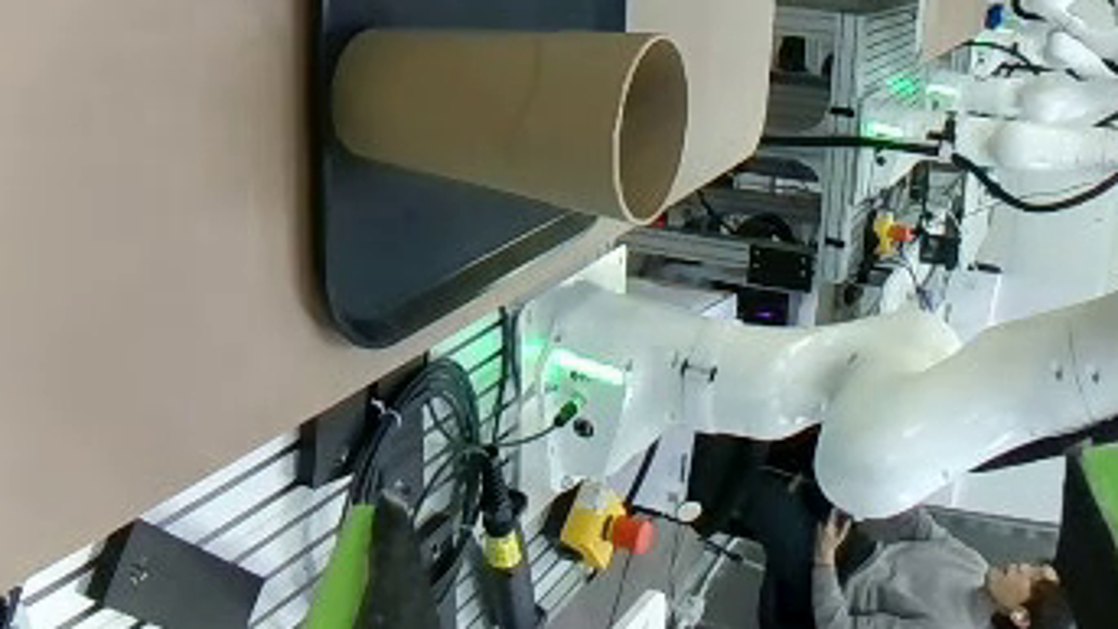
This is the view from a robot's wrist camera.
Operator: How wide is the tan cup at (552, 118), so I know how far to open the claw?
1) 12.5 cm
2) 7.0 cm
Robot: 2
Operator: What's the physical length of the tan cup at (552, 118)?
1) 16.9 cm
2) 10.8 cm
3) 26.2 cm
Robot: 1
Operator: camera to the tan cup at (552, 118) distance pls
1) 100.7 cm
2) 12.4 cm
3) 24.9 cm
4) 50.1 cm
Robot: 4
